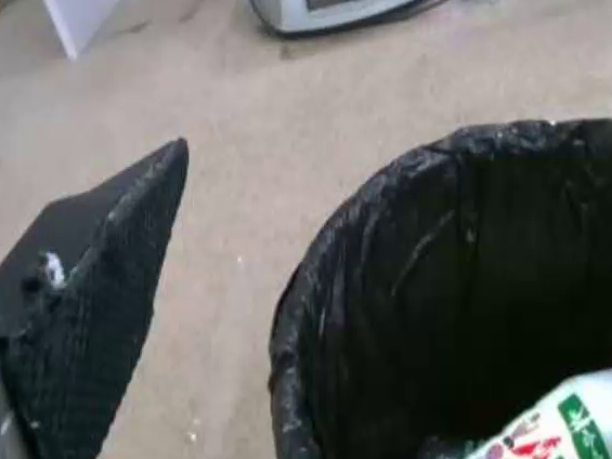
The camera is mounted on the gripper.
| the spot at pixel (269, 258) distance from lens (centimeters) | 76.4 |
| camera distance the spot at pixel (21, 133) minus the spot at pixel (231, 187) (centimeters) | 39.8 |
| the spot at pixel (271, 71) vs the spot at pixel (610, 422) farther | spot at pixel (271, 71) |
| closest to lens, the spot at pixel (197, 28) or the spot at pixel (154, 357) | spot at pixel (154, 357) |
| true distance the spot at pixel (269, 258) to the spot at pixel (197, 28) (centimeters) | 82.7 |
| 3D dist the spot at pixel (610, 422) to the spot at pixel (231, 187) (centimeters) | 68.0 |
